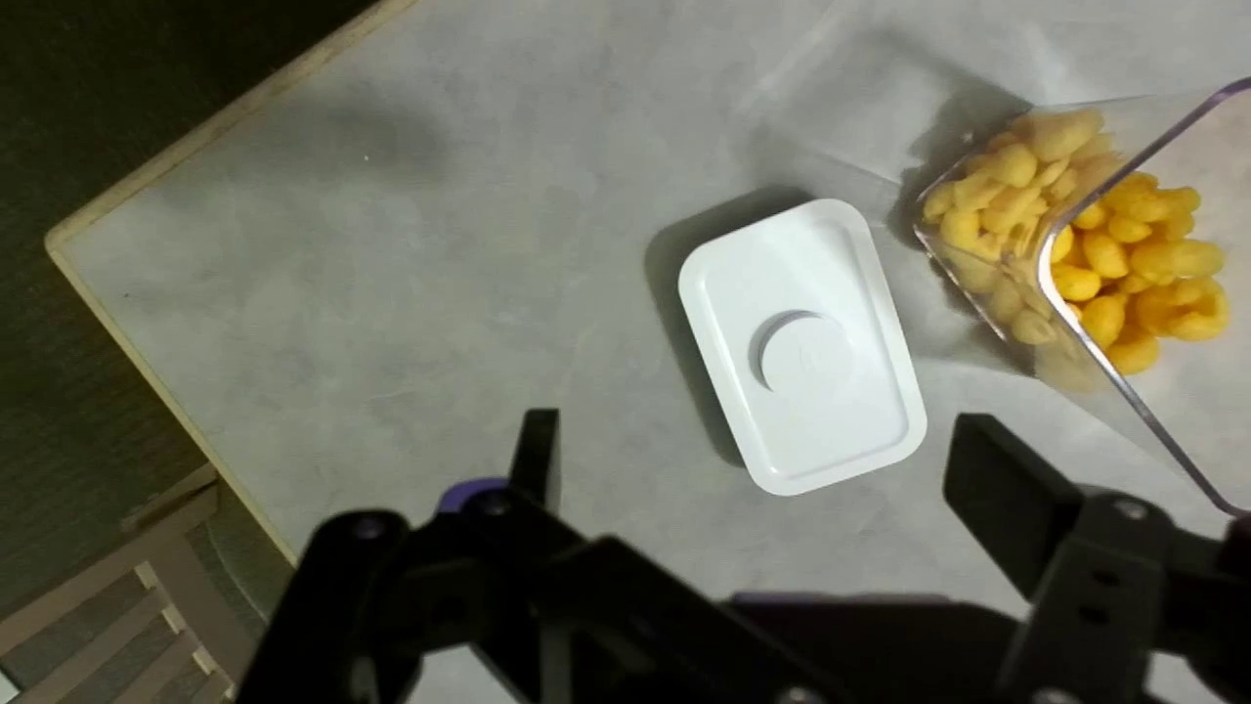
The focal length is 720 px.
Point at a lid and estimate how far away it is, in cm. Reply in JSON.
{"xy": [788, 304], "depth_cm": 39.2}
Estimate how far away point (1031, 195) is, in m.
0.349
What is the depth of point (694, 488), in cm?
46.4
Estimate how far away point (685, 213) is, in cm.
41.0
